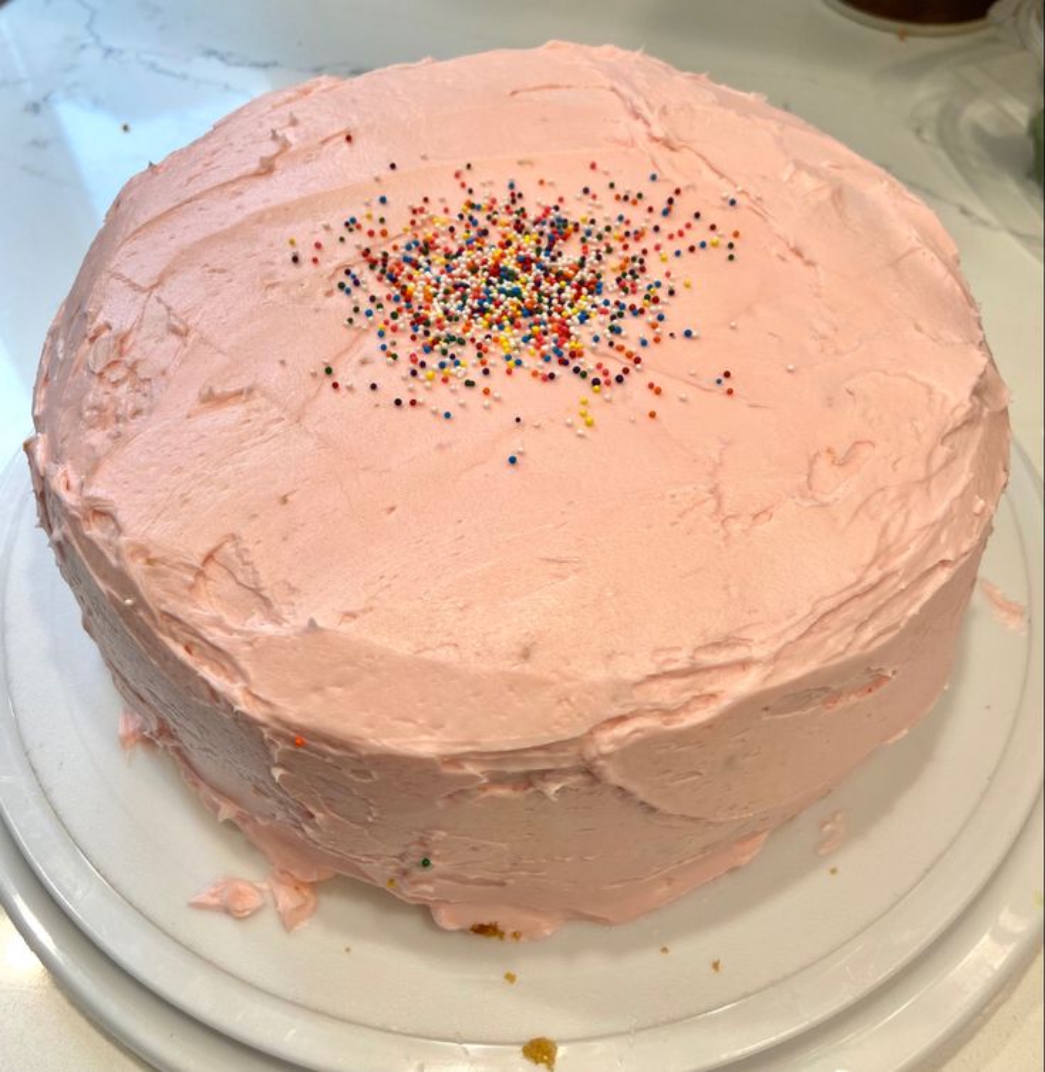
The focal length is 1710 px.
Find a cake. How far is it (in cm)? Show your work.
Pixel: (518, 476)
Edge pixels: (34, 469), (1001, 484)
Size in pixels = sqrt((1001 - 34)^2 + (484 - 469)^2) = 967 px
Real size ≈ 23.5 cm
Depth = focal length * real size / size in pixels = 1710 * 23.5 / 967 = 41.6 cm
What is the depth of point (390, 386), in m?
0.418
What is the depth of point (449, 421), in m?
0.411
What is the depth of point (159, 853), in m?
0.455
